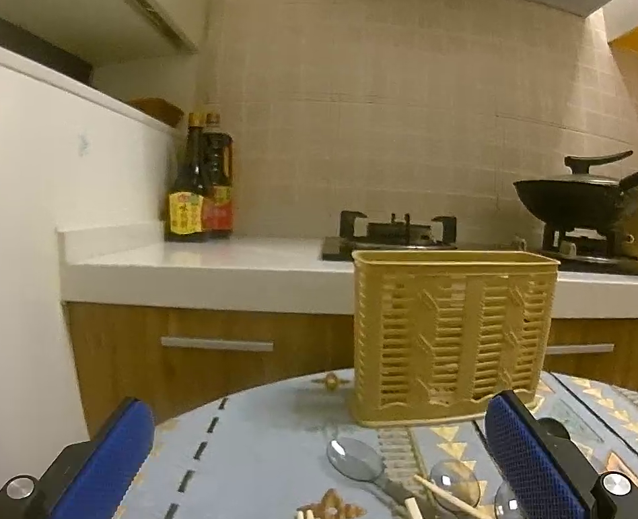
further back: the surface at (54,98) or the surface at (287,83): the surface at (287,83)
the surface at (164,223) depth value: 82 cm
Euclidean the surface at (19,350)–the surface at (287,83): 87 cm
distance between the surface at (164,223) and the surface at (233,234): 24 cm
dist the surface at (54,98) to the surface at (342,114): 72 cm
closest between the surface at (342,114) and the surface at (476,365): the surface at (476,365)
